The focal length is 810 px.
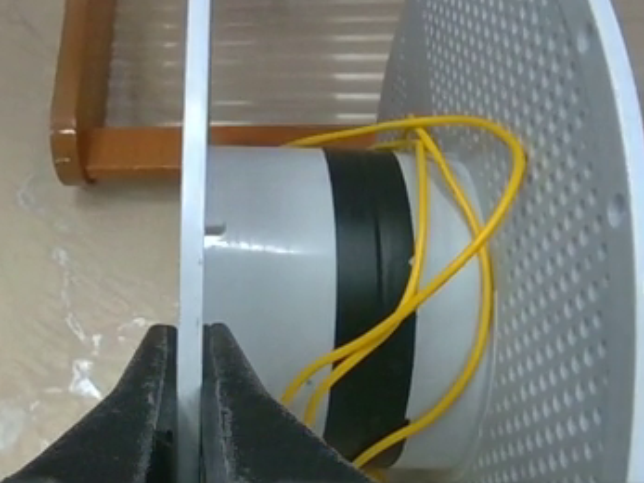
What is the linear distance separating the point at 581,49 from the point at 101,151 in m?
0.21

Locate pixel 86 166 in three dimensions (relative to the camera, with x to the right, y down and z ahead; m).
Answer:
(-0.094, -0.030, 0.313)

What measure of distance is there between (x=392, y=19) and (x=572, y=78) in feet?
0.76

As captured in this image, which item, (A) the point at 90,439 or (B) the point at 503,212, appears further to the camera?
(B) the point at 503,212

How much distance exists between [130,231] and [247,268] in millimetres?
170

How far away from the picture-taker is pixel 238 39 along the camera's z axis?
36.4cm

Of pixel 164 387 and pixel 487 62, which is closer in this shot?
pixel 164 387

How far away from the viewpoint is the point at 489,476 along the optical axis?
170mm

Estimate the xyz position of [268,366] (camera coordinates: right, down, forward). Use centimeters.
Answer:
(-1.2, 2.7, 17.4)

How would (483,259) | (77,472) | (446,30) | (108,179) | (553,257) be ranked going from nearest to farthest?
(77,472) < (553,257) < (483,259) < (446,30) < (108,179)

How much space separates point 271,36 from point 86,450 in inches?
11.95

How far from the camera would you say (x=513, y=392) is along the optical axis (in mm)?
165

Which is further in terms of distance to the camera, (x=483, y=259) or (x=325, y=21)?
(x=325, y=21)

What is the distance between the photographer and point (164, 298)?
319mm

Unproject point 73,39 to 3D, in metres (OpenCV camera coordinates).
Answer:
(-0.102, -0.082, 0.319)

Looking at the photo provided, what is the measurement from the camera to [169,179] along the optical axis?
329 mm

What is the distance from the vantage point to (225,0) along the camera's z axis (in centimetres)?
37.2

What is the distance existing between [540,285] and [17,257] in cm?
23.6

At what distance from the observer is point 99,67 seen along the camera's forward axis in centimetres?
33.6

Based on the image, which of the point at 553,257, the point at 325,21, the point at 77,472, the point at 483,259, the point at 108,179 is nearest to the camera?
the point at 77,472

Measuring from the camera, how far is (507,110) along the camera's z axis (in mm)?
174

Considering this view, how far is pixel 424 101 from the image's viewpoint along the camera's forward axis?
214 millimetres

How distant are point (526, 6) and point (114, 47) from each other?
0.771 feet
